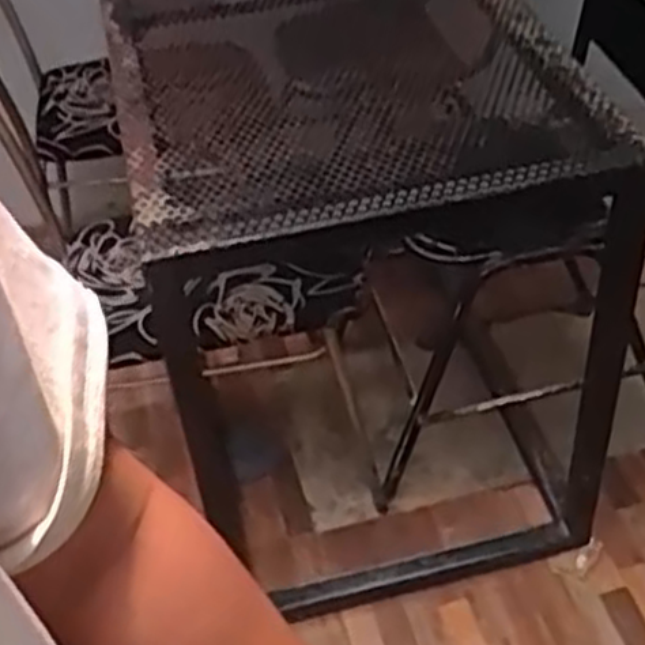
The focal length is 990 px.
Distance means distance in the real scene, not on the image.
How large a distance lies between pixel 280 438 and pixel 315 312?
1.339 feet

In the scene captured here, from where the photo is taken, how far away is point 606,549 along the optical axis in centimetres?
156.5

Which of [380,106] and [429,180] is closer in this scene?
[429,180]

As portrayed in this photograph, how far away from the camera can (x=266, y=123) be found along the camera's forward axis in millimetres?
1789

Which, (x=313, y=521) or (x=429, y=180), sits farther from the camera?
(x=313, y=521)

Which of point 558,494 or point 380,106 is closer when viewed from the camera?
point 558,494

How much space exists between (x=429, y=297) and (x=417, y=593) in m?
0.56

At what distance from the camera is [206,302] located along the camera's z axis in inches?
55.61

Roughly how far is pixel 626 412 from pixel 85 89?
3.805 feet

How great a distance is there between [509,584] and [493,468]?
213 mm

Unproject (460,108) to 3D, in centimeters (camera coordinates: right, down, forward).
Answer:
(23.3, -36.0, 167.5)

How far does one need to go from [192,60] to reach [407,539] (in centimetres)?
88.9

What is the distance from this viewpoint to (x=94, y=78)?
76.49 inches

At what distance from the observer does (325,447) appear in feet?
5.98

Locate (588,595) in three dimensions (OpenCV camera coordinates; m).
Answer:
(0.409, 0.419, 1.503)

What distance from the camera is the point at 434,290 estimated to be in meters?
1.81

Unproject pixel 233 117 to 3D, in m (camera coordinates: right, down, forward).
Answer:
(-0.151, -0.348, 1.701)

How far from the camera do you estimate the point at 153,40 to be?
1.74 m

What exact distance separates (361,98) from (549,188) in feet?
2.52

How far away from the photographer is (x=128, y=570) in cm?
39.1

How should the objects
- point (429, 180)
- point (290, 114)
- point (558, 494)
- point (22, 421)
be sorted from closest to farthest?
1. point (22, 421)
2. point (429, 180)
3. point (558, 494)
4. point (290, 114)

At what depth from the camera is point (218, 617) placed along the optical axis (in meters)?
0.42

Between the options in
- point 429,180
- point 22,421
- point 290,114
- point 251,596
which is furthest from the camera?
point 290,114
